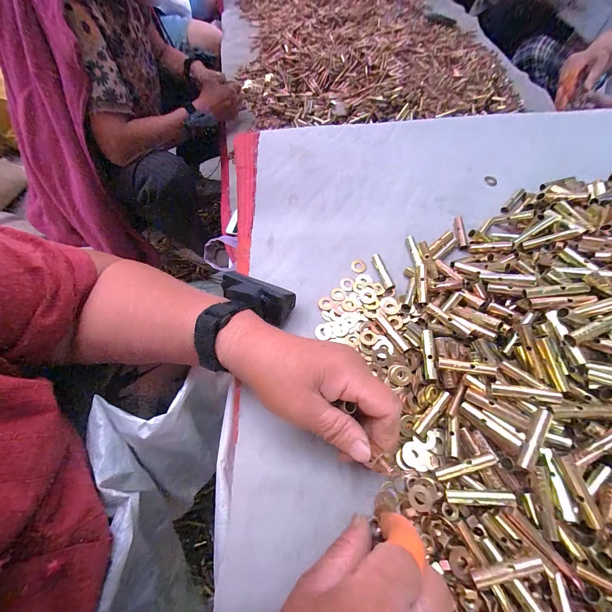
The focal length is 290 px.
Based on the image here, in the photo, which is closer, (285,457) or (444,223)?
(285,457)

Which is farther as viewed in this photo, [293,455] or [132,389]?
[132,389]

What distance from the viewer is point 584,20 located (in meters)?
1.295

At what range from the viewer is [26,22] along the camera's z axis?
497 millimetres

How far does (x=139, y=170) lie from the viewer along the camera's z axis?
0.628 meters

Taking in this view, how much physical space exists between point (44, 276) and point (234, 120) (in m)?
0.729

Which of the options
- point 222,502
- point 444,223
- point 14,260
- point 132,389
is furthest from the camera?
point 444,223

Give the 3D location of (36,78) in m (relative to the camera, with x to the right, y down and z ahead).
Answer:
(-0.511, -0.431, 0.551)

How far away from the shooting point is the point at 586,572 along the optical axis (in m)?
0.181

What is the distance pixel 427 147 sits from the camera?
39.4 cm

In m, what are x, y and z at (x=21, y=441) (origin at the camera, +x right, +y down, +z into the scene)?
(-0.196, 0.093, 0.201)

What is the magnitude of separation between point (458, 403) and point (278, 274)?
20.3 cm

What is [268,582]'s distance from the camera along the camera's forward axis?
0.206m

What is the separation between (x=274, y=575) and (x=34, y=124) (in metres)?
0.915

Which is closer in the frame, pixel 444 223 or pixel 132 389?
pixel 132 389

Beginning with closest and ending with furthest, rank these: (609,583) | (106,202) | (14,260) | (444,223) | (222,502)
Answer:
(609,583)
(14,260)
(222,502)
(444,223)
(106,202)

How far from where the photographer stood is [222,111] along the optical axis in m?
0.780

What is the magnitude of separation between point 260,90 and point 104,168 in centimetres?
48.1

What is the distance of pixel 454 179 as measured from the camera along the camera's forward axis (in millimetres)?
374

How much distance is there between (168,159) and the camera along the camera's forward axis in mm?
633

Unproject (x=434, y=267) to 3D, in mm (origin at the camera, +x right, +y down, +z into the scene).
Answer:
(137, -41, 311)

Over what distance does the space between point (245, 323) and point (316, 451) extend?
0.119m

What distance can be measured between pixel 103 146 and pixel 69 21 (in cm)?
18.8
